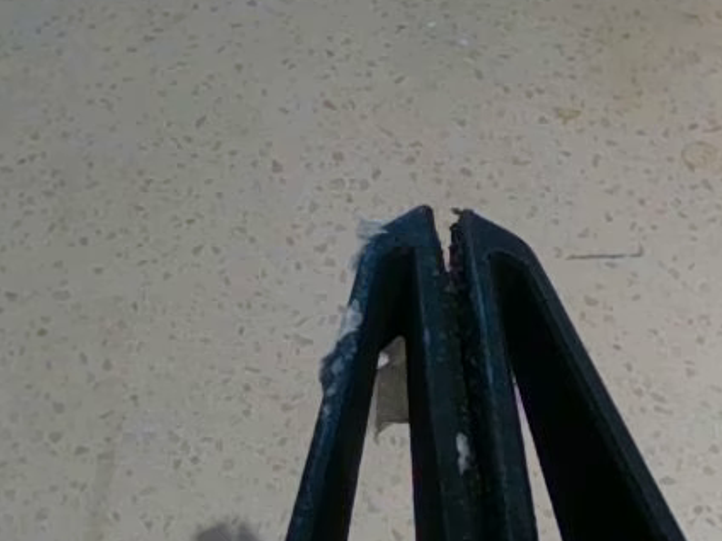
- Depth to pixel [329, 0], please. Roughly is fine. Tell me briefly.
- 422 mm from the camera.
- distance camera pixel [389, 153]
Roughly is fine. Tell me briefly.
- Somewhere near 386 mm.
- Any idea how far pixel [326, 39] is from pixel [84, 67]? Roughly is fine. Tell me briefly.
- roughly 89 mm
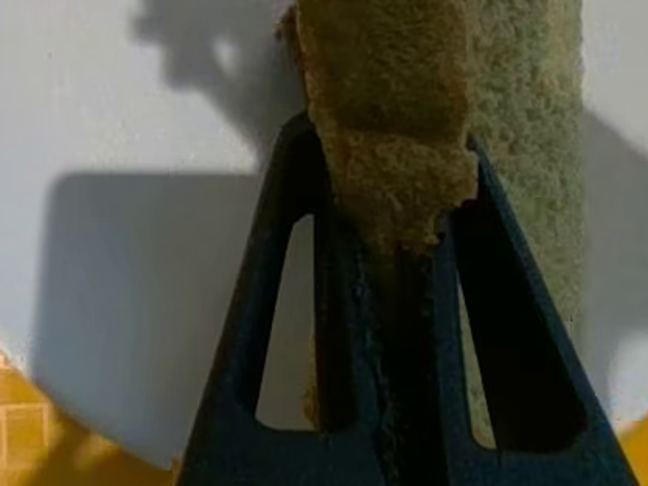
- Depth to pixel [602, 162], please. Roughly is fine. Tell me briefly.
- 209 mm from the camera.
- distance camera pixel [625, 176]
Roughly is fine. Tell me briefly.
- Somewhere near 210 mm.
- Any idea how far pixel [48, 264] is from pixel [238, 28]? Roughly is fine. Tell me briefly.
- roughly 58 mm
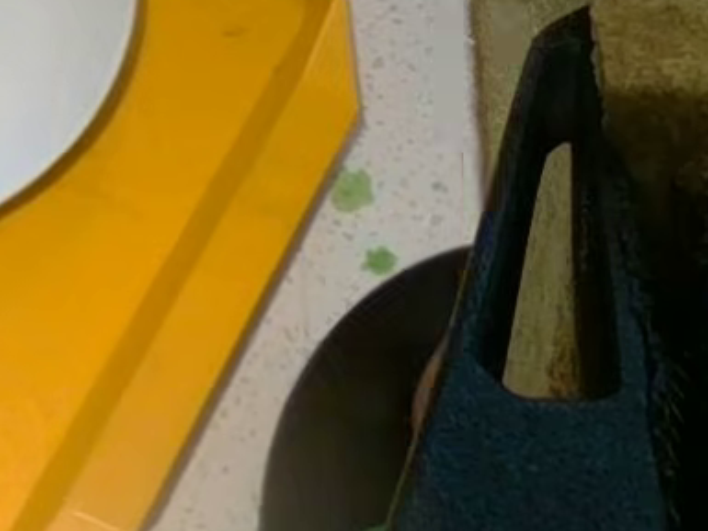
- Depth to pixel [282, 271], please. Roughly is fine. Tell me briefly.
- 460 mm from the camera.
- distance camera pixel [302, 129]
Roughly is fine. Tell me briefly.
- Somewhere near 444 mm.
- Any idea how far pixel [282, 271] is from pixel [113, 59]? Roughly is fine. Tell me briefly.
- roughly 100 mm
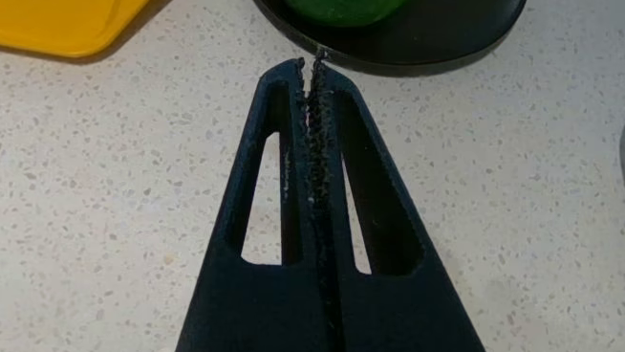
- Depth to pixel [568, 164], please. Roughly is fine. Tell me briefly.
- 387 mm from the camera.
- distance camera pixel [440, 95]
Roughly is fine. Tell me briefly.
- Somewhere near 388 mm.
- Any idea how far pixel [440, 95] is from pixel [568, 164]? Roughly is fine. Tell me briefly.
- roughly 85 mm
